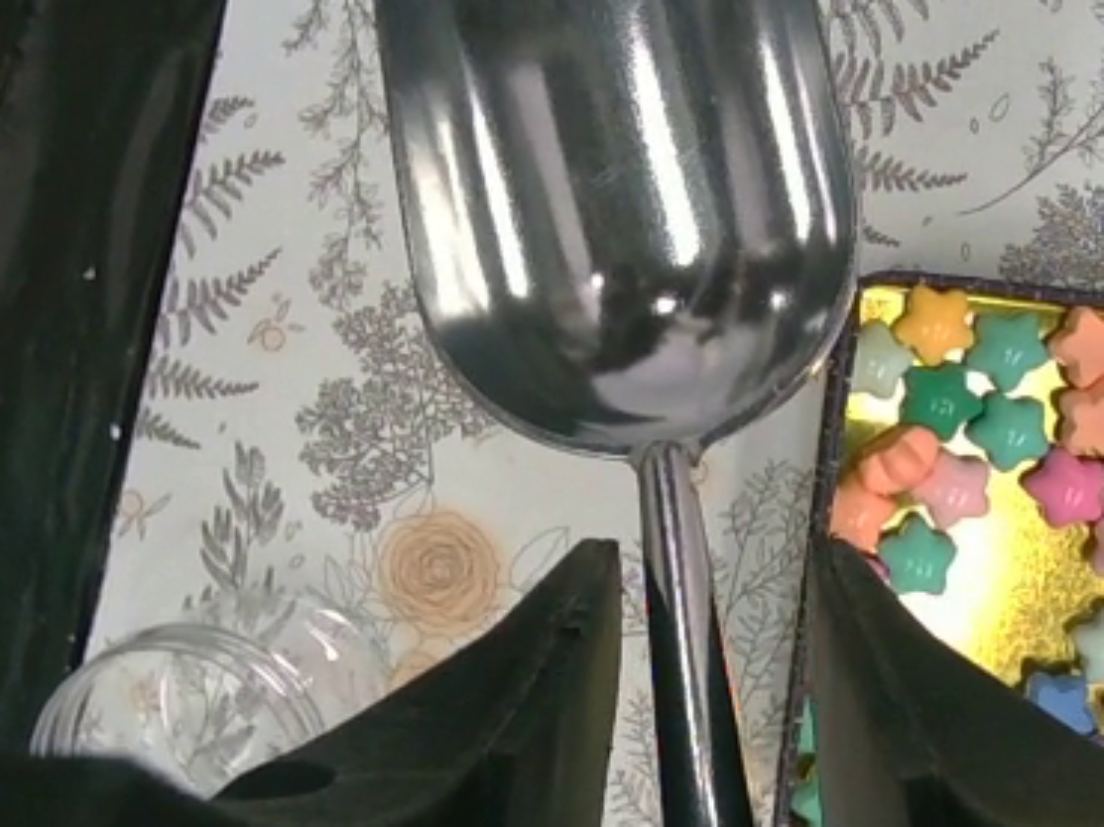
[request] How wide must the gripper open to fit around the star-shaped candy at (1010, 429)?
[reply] About 2.2 centimeters
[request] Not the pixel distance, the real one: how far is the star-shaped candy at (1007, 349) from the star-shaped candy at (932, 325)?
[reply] About 2.3 centimeters
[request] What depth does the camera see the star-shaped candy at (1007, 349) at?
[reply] About 33.8 centimeters
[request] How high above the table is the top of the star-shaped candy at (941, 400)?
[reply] About 1.8 centimeters
